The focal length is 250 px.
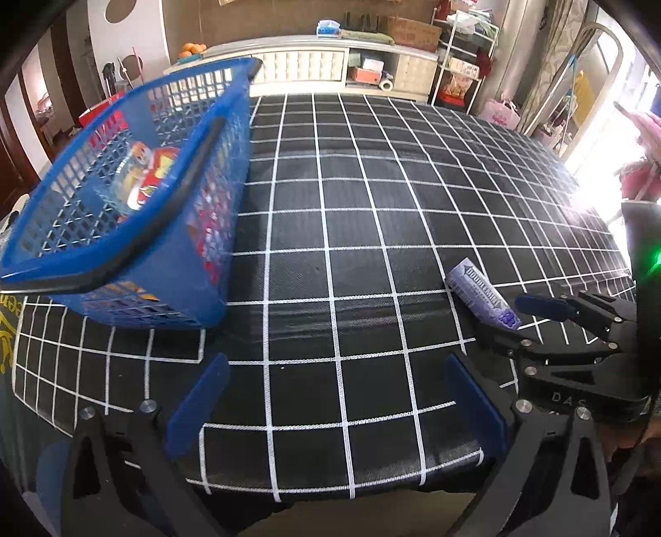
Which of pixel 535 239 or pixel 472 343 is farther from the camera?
pixel 535 239

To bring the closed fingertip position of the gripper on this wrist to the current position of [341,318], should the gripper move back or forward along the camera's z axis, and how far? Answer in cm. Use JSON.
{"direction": "forward", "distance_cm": 5.0}

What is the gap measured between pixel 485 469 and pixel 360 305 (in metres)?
0.168

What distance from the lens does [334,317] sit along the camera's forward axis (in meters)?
0.180

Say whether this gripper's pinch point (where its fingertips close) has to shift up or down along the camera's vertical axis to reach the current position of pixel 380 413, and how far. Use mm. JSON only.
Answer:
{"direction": "down", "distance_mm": 56}

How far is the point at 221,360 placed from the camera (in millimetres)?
101

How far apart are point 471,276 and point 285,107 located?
0.370 metres

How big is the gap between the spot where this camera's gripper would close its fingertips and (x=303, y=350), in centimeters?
4.5

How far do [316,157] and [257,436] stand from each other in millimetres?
278

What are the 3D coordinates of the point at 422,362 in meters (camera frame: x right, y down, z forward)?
(0.063, 0.062, 0.167)

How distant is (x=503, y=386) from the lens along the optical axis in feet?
0.522

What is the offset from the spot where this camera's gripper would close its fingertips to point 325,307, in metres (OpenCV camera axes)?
(-0.006, -0.013, 0.054)

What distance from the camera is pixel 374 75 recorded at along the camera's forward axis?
3.947 ft

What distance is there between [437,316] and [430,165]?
19.8cm

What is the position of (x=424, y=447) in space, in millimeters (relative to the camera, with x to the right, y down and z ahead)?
(61, 117, 137)

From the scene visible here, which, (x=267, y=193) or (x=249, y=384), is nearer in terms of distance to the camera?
(x=249, y=384)

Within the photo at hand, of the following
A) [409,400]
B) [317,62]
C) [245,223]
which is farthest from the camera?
[317,62]

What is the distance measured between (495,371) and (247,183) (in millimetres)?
296

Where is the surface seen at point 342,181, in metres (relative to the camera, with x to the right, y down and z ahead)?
(0.008, -0.099, 0.251)

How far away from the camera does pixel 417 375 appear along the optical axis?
0.162m

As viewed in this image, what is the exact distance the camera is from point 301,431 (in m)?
0.141

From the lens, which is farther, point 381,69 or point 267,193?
point 381,69

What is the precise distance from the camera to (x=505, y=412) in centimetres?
6.1

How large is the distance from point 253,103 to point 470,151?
370mm

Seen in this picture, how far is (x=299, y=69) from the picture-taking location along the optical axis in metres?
1.078

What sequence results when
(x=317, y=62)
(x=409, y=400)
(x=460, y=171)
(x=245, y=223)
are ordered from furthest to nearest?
(x=317, y=62) → (x=460, y=171) → (x=245, y=223) → (x=409, y=400)

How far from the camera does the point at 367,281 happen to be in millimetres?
196
